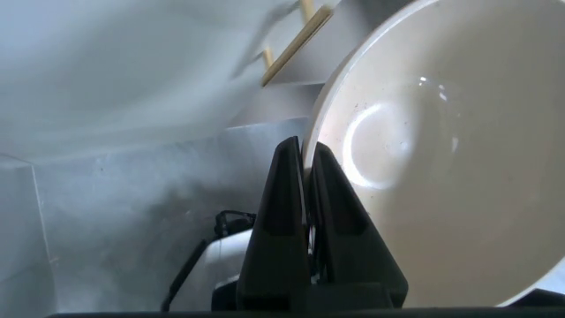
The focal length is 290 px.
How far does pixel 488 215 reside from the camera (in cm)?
15.4

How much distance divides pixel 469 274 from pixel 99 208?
2.644 feet

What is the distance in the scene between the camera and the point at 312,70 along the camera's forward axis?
1.861 feet

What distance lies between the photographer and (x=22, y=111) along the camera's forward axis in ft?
0.890

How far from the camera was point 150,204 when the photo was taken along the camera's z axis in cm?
77.7

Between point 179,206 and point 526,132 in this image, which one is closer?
point 526,132

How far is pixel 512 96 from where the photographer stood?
0.140m

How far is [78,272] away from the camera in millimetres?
705

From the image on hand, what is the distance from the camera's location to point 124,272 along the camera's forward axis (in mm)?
748

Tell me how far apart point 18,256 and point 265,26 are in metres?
0.698

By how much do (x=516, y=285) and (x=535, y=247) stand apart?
0.069 feet

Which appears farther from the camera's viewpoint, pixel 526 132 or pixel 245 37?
pixel 245 37

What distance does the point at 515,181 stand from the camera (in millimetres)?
149

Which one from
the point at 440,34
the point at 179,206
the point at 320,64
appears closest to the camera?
the point at 440,34

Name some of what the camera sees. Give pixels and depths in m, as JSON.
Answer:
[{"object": "bowl", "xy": [441, 150], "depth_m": 0.161}]

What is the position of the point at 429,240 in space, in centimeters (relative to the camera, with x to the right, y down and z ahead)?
(8.2, 4.4, 15.8)

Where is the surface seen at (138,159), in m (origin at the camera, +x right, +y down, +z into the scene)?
(-0.381, -0.004, 0.766)

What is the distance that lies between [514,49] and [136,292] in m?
0.900
